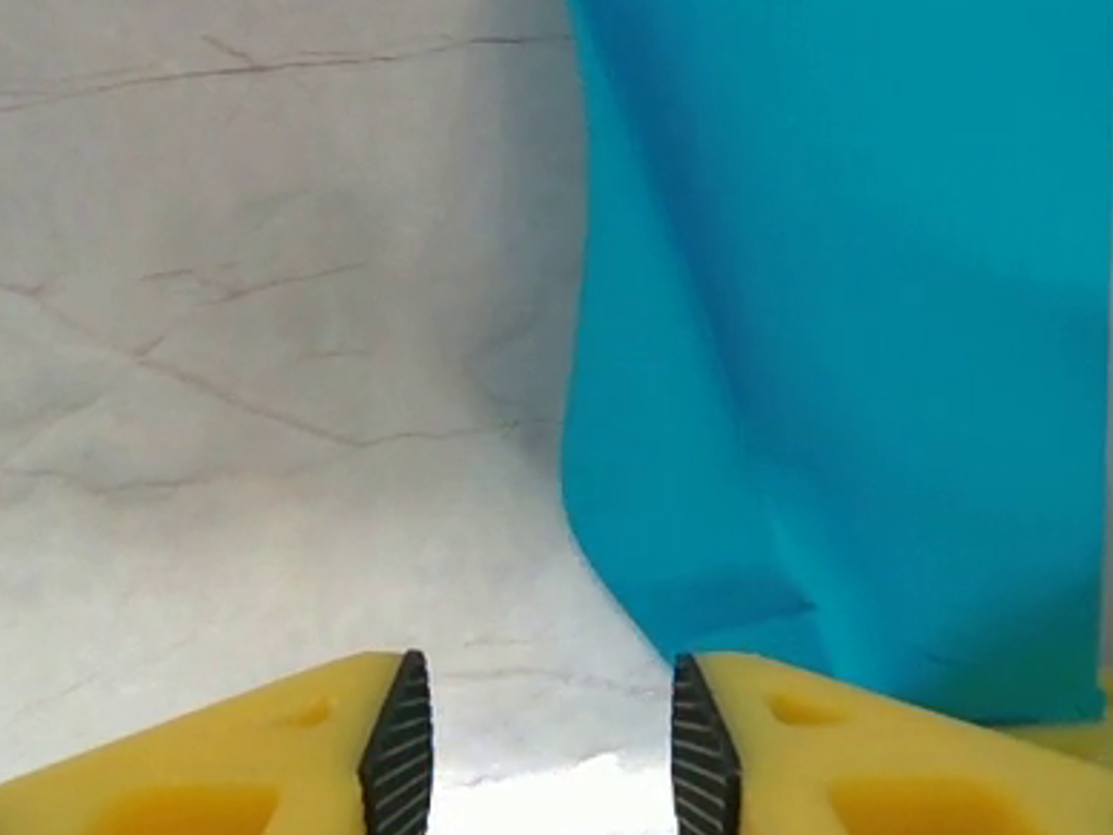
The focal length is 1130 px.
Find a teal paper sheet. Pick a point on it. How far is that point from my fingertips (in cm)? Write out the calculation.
Where the fingertips would meet: at (549, 711), depth ≈ 9.3 cm
Teal paper sheet: at (833, 431), depth ≈ 15.1 cm
Ahead = object depth − fingertip depth = 15.1 − 9.3 = 5.8 cm
Right of the fingertips ≈ 3.8 cm
Down from the fingertips ≈ -1.6 cm
Straight-line distance = √(ahead² + right² + down²) = √(5.8² + 3.8² + (-1.6)²) = 7.1 cm
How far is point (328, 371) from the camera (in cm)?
14.9
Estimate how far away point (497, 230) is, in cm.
15.3
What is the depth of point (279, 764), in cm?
7.0
